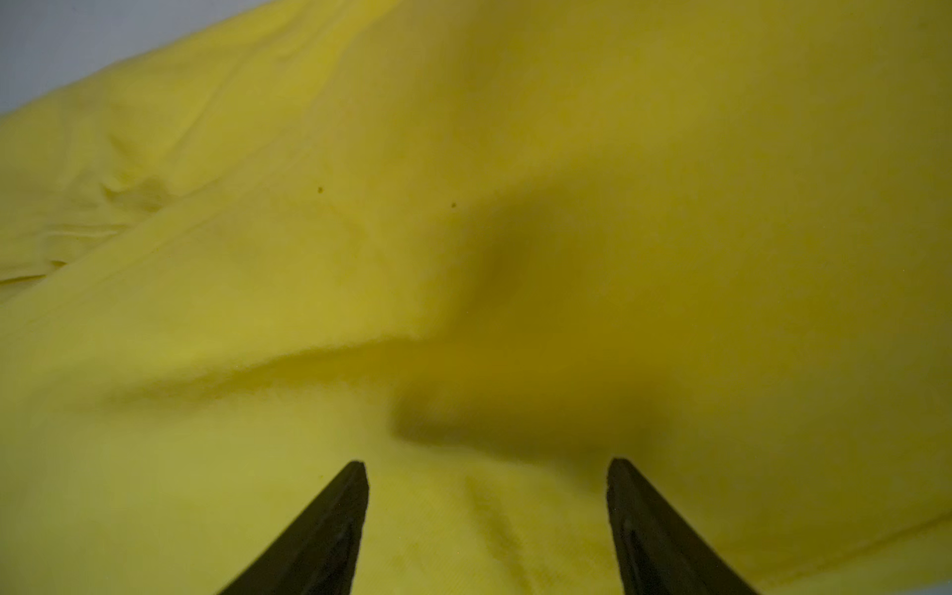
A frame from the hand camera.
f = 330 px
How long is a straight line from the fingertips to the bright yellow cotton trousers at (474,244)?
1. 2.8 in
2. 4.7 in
1.

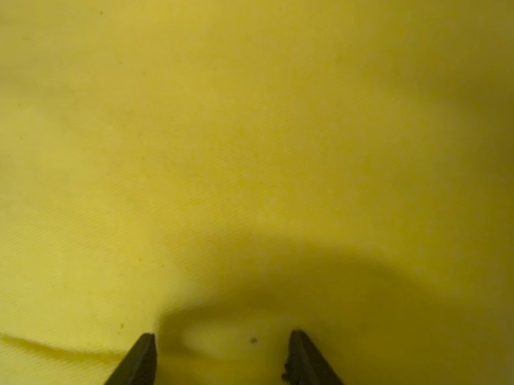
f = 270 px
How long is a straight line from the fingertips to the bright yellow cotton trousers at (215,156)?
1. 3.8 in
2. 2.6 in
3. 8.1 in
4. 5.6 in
2.

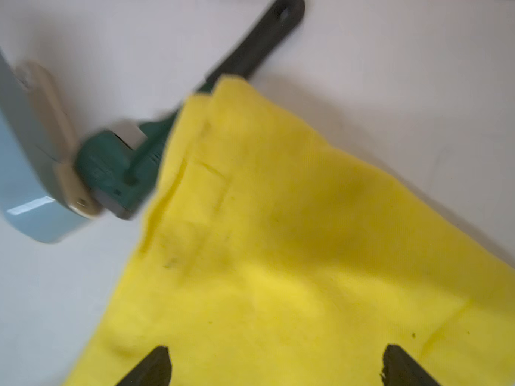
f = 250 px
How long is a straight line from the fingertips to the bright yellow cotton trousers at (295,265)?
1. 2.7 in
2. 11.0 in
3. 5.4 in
1.

